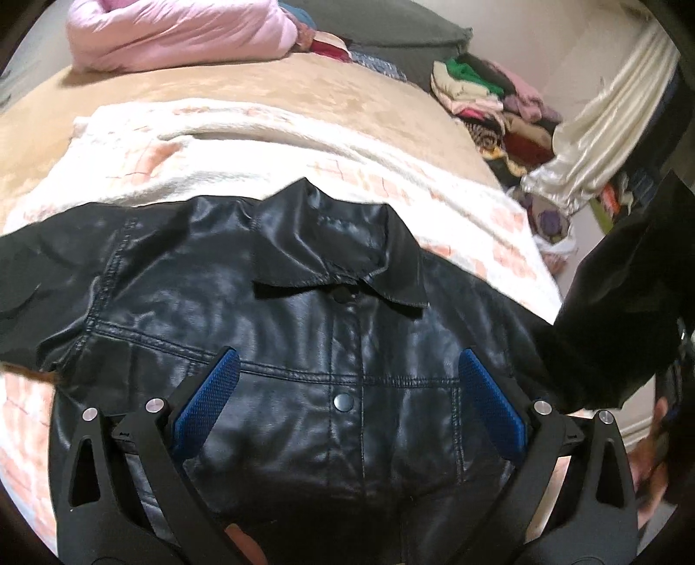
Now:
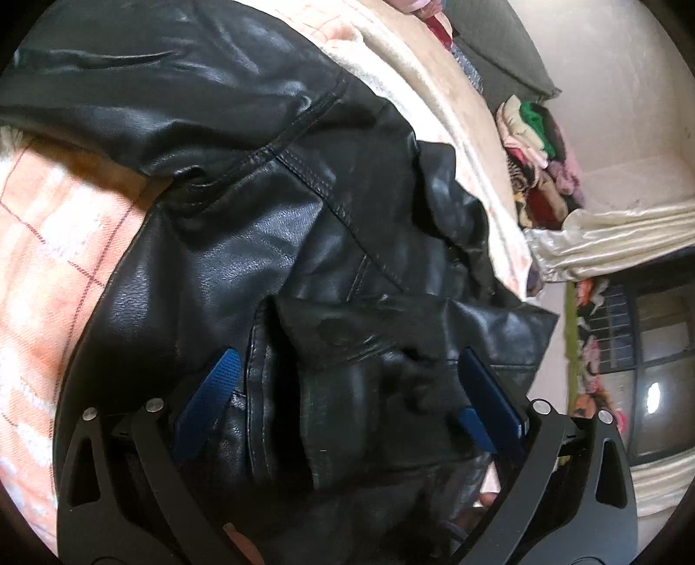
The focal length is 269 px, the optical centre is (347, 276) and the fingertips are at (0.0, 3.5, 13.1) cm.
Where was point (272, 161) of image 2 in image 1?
[92, 334]
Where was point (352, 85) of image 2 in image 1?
[144, 218]
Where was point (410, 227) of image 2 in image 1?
[255, 304]
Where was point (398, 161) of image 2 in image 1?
[222, 249]
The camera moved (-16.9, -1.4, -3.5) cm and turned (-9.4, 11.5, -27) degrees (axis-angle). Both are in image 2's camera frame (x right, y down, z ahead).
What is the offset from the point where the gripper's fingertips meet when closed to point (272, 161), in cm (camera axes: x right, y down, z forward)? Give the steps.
In image 1: (92, 334)
Lens distortion: too large to triangulate
Estimated depth ≈ 12.0 cm
Right of the camera ≈ -3.7 cm
Down from the camera ≈ -5.7 cm
Offset = (right, down, depth) - fingertips = (-3.7, -5.7, 12.0) - (0.0, 3.5, 13.1) = (-3.7, -9.2, -1.1) cm
Between the fingers? no
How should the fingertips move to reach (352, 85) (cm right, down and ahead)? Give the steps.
In image 1: (144, 218)
Lens distortion: too large to triangulate
Estimated depth ≈ 16.3 cm
Right of the camera ≈ 0.4 cm
Down from the camera ≈ -14.3 cm
Offset = (right, down, depth) - fingertips = (0.4, -14.3, 16.3) - (0.0, 3.5, 13.1) = (0.4, -17.8, 3.2) cm
Between the fingers? no
